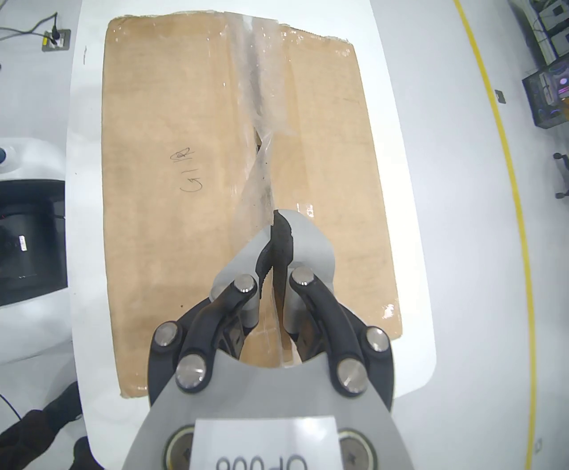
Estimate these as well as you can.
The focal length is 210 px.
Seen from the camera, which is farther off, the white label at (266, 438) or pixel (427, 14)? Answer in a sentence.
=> Pixel (427, 14) is the farther one.
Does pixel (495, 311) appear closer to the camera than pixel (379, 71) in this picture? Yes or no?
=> No
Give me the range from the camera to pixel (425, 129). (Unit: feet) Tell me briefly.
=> 4.1 feet from the camera.
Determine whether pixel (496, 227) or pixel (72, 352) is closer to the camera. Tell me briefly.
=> Pixel (72, 352), I think.
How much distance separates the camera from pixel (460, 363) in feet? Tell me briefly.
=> Roughly 3.9 feet.
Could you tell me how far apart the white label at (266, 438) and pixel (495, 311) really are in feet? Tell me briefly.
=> About 6.7 feet.
